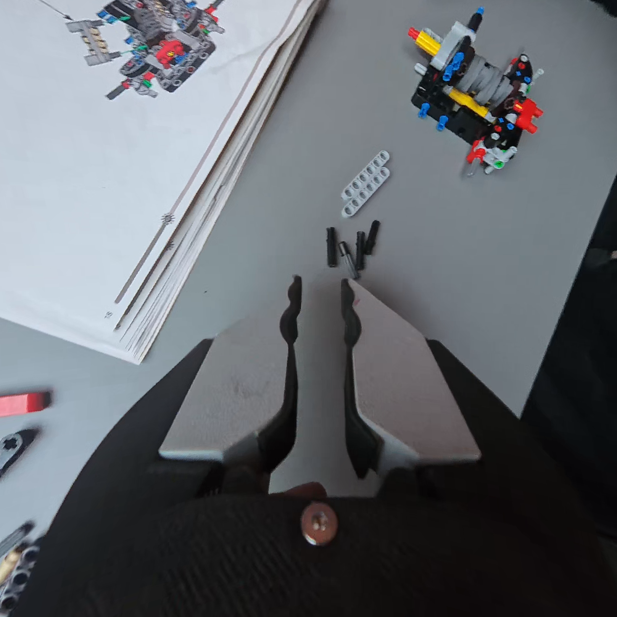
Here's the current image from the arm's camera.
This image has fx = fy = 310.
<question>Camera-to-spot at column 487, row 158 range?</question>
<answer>The depth is 21.3 centimetres.</answer>
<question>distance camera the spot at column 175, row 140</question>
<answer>That's 16.8 centimetres.</answer>
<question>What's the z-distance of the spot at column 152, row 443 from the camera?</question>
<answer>The camera is 6.7 centimetres from the spot at column 152, row 443.</answer>
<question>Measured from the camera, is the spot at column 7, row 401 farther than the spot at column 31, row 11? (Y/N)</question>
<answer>N</answer>
